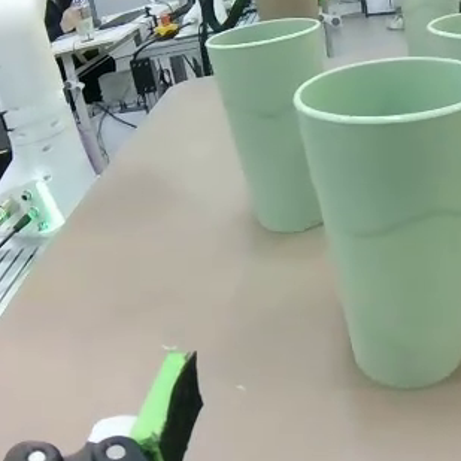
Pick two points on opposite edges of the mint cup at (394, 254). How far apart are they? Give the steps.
True size ≈ 17.6 cm
Opposite edges: (394, 60), (394, 387)
Size in pixels = 387 - 60 = 327 px
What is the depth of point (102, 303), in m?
0.398
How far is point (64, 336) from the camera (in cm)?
36.7
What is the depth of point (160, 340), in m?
0.352
